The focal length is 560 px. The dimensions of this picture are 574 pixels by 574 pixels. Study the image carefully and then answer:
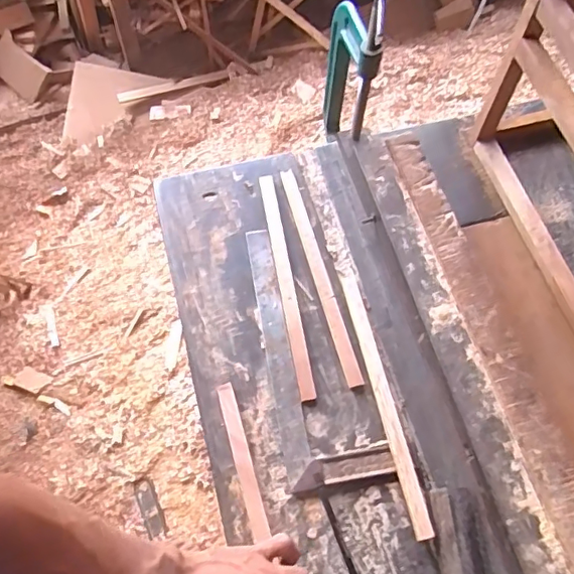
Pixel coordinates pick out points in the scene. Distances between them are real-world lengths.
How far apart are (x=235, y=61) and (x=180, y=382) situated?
1.046m

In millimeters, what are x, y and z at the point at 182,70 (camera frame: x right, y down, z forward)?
(-330, -683, 1784)

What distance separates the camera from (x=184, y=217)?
0.699 meters

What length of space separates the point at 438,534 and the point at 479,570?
4.8 cm

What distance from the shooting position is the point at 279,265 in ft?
2.196

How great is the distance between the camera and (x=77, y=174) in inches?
64.72

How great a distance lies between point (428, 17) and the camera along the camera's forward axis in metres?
1.873

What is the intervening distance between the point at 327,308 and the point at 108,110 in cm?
134.2

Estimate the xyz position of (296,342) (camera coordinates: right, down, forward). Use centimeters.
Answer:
(1.1, 6.2, 62.4)

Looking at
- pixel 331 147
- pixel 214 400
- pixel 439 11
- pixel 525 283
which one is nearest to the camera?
pixel 214 400

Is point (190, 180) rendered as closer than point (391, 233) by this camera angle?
No

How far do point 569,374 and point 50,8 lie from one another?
173.5cm

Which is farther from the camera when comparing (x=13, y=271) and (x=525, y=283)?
(x=13, y=271)

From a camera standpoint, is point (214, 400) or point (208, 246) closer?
point (214, 400)

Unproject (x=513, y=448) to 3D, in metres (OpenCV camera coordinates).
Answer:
(0.216, 0.154, 0.539)

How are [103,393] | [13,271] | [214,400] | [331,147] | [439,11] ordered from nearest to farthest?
[214,400] < [331,147] < [103,393] < [13,271] < [439,11]

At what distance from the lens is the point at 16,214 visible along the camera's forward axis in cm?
161.2

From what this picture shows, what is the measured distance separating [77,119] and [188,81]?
1.180ft

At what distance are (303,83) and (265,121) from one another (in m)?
0.191

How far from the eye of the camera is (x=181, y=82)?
1743 millimetres

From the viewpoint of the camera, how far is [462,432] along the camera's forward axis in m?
0.567

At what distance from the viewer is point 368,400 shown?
1.991 ft

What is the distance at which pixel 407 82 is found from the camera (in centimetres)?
170.0
